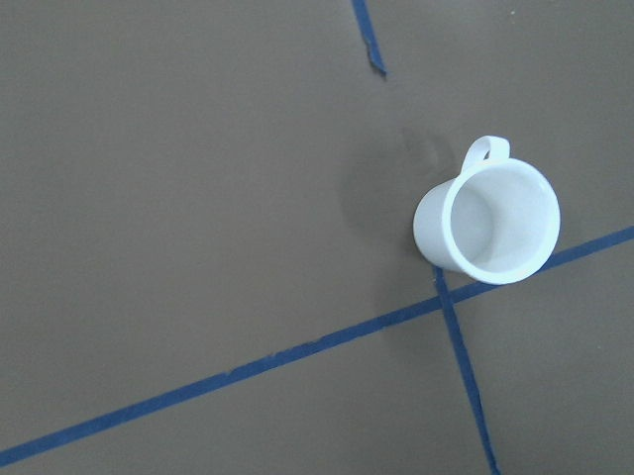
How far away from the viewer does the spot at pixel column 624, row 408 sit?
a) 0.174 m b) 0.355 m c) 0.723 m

b)

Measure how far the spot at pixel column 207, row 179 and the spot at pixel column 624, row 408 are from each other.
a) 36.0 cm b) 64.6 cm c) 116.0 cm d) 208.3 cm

a)

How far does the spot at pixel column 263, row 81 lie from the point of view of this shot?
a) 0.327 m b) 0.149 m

a)

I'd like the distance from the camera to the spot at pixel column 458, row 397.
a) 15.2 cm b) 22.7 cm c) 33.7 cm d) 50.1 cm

c)

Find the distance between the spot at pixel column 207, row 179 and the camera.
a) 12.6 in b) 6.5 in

a)

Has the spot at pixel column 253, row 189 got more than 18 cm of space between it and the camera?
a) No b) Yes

b)

